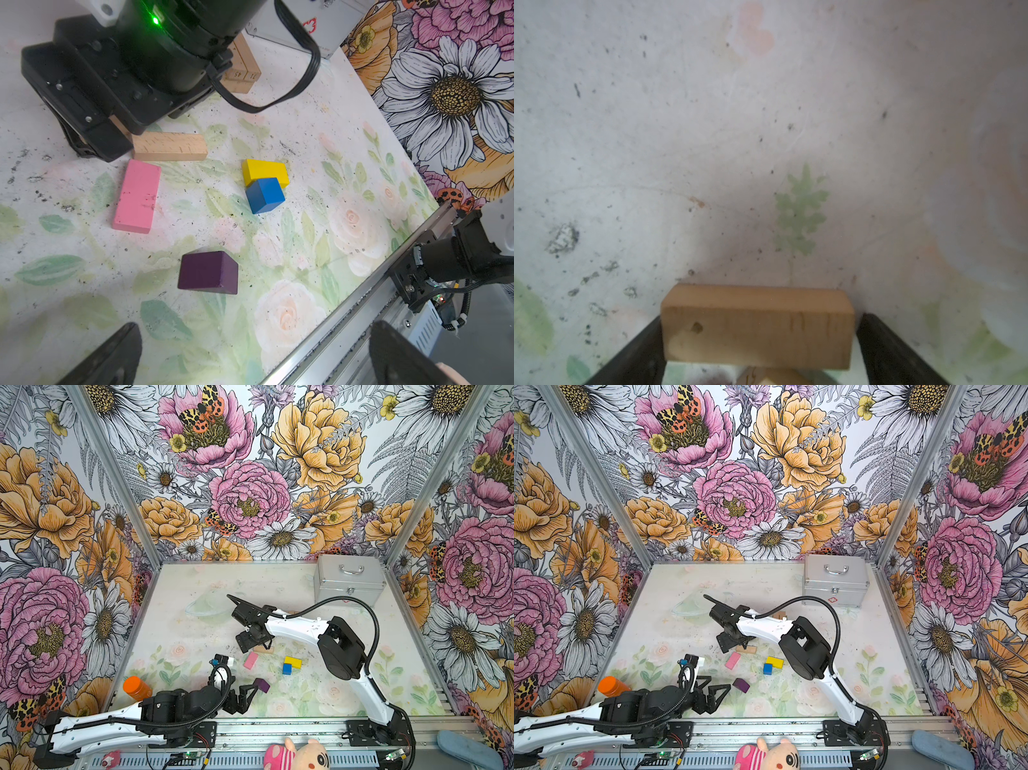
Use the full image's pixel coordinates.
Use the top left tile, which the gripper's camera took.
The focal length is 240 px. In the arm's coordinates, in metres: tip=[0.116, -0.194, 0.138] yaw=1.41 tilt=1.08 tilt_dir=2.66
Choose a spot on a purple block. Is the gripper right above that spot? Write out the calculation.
Purple block: at (208, 270)
Where the gripper would land: (175, 344)
Offset right in the picture: about 0.014 m
Offset up in the picture: about 0.052 m
Picture right, in the arm's axes = (cos(yaw), sin(yaw)) = (cos(1.41), sin(1.41)) = (0.160, 0.987)
Picture up, in the arm's axes = (-sin(yaw), cos(yaw)) = (-0.987, 0.160)
Move = offset right * picture right + offset up * picture up = 0.014 * (0.160, 0.987) + 0.052 * (-0.987, 0.160) = (-0.049, 0.022) m
New position = tip + move = (0.116, -0.194) + (-0.049, 0.022) = (0.067, -0.172) m
Length of the move = sqrt((-0.049)^2 + 0.022^2) = 0.054 m
Lined up (within 0.02 m)? 0.054 >= 0.02, so no
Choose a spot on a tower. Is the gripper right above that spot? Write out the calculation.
Tower: at (242, 69)
Where the gripper would land: (175, 344)
Offset right in the picture: about 0.027 m
Offset up in the picture: about 0.295 m
Picture right, in the arm's axes = (cos(yaw), sin(yaw)) = (cos(1.41), sin(1.41)) = (0.160, 0.987)
Picture up, in the arm's axes = (-sin(yaw), cos(yaw)) = (-0.987, 0.160)
Move = offset right * picture right + offset up * picture up = 0.027 * (0.160, 0.987) + 0.295 * (-0.987, 0.160) = (-0.287, 0.074) m
New position = tip + move = (0.116, -0.194) + (-0.287, 0.074) = (-0.171, -0.120) m
Length of the move = sqrt((-0.287)^2 + 0.074^2) = 0.296 m
Lined up (within 0.02 m)? 0.296 >= 0.02, so no
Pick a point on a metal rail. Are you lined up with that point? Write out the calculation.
Metal rail: at (330, 334)
Where the gripper would land: (175, 344)
Offset right in the picture: about 0.174 m
Offset up in the picture: about 0.009 m
Picture right, in the arm's axes = (cos(yaw), sin(yaw)) = (cos(1.41), sin(1.41)) = (0.160, 0.987)
Picture up, in the arm's axes = (-sin(yaw), cos(yaw)) = (-0.987, 0.160)
Move = offset right * picture right + offset up * picture up = 0.174 * (0.160, 0.987) + 0.009 * (-0.987, 0.160) = (0.019, 0.173) m
New position = tip + move = (0.116, -0.194) + (0.019, 0.173) = (0.135, -0.021) m
Length of the move = sqrt(0.019^2 + 0.173^2) = 0.174 m
Lined up (within 0.02 m)? 0.174 >= 0.02, so no
